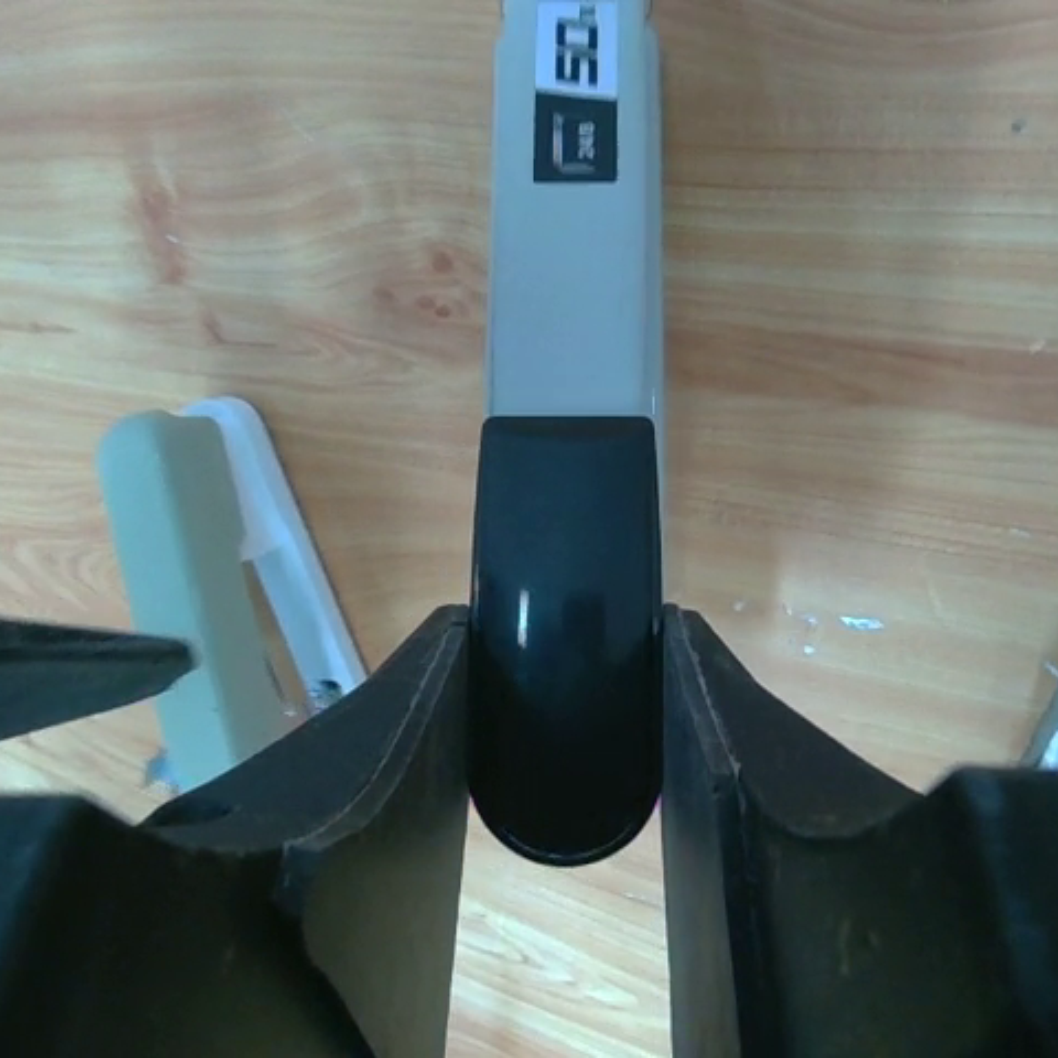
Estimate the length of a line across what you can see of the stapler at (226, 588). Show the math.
True size ≈ 5.0 cm
Endpoints: (130, 606), (321, 571)
Size in the image = sqrt((321 - 130)^2 + (606 - 571)^2) = 194 px
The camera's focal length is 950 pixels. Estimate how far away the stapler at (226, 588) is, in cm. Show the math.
Depth = focal length * true size / size in the image = 950 * 5.0 / 194 = 24.5 cm
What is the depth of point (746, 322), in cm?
19.6
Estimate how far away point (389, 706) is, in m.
0.103
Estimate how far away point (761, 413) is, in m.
0.200
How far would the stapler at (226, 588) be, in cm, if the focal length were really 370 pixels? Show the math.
Depth = focal length * true size / size in the image = 370 * 5.0 / 194 = 9.5 cm
